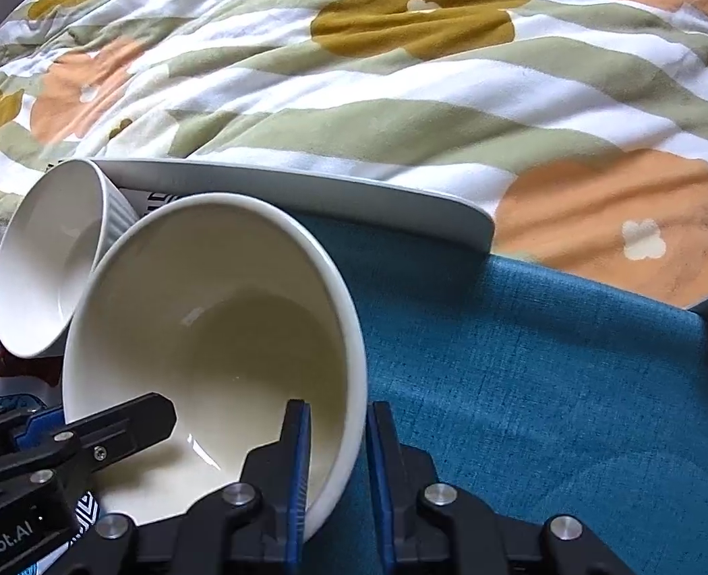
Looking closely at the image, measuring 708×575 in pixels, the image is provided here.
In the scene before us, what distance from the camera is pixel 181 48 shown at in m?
0.526

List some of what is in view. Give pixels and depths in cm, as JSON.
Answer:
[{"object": "white tray", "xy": [305, 195], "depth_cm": 17.4}, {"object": "cream bowl", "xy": [212, 337], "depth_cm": 16.0}, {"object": "white ribbed bowl", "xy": [50, 262], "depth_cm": 20.8}, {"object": "flowered striped duvet", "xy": [400, 52], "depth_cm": 41.5}]

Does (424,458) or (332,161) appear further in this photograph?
(332,161)

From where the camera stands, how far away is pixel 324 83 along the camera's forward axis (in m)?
0.429

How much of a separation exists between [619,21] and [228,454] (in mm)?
595

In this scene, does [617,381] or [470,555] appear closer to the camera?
[470,555]

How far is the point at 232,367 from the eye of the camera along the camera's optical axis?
160 mm

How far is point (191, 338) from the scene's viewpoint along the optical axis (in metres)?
0.158

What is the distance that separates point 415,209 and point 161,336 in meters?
0.111

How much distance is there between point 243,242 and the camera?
5.13 inches

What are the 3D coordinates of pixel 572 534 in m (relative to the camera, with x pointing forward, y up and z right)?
(0.061, -0.047, 0.043)

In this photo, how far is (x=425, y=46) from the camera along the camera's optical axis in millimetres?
409

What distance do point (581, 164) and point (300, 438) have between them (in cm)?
36.2

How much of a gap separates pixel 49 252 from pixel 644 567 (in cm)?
35.9

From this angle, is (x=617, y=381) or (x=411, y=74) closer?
(x=617, y=381)

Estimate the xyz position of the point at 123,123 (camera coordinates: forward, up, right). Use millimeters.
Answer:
(511, 251, -337)

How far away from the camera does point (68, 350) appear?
0.122 meters

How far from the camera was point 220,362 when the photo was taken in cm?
16.1
